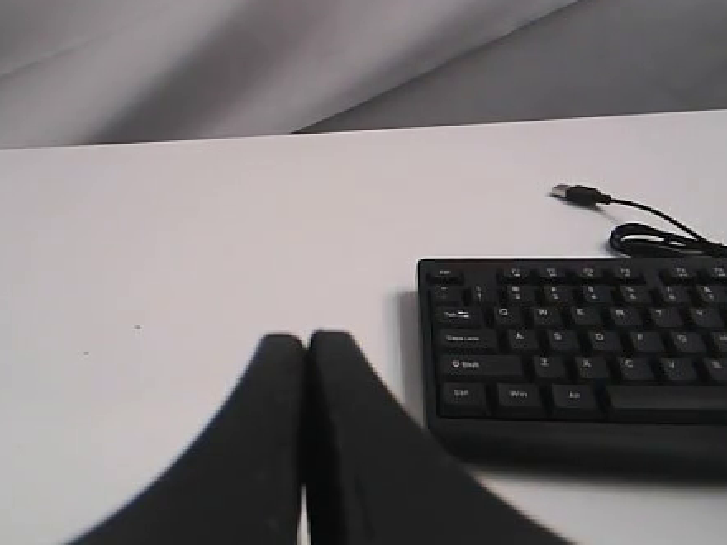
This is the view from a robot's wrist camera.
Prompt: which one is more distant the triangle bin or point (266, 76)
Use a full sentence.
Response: The camera can't see the triangle bin from here.

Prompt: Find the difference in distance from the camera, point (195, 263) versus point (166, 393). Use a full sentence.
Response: Relative to point (166, 393), point (195, 263) is further back by 8.9 centimetres.

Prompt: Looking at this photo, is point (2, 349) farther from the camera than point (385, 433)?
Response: yes

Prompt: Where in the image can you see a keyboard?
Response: (633, 342)

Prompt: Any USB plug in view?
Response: yes

